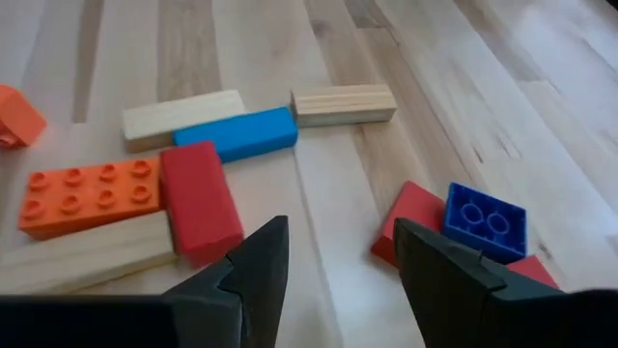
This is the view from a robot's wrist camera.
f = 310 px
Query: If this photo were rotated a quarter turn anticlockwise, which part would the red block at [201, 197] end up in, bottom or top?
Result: Bottom
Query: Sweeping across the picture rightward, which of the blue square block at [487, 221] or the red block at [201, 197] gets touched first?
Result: The red block
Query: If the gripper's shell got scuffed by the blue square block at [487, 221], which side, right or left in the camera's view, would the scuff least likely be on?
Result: Left
